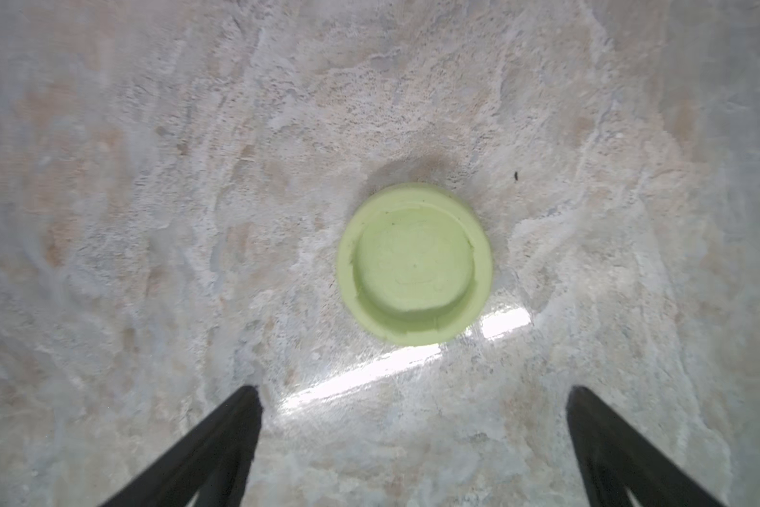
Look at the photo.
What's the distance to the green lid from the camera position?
~17.5 centimeters

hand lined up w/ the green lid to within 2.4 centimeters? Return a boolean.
true

